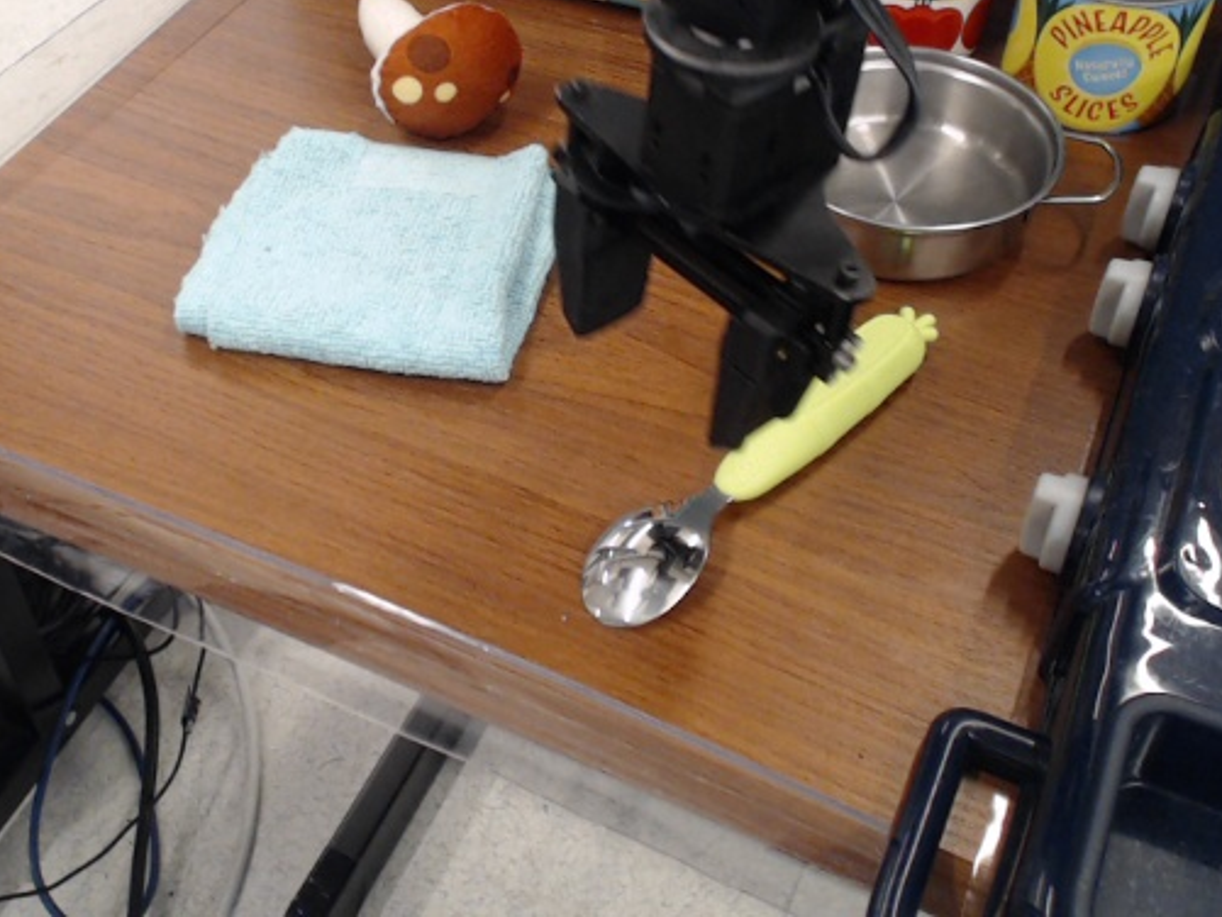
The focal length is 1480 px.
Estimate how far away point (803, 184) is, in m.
0.360
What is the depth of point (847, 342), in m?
0.346
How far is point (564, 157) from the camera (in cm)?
39.5
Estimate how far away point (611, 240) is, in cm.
40.2
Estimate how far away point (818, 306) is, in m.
0.347
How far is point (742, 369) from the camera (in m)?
0.357
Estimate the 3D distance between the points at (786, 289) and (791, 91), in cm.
4.6
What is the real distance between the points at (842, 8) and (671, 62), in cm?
4.6
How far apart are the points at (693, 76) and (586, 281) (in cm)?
8.4
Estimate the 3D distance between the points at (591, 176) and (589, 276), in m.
0.031
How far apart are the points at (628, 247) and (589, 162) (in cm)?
3.0
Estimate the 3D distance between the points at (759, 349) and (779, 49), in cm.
7.1
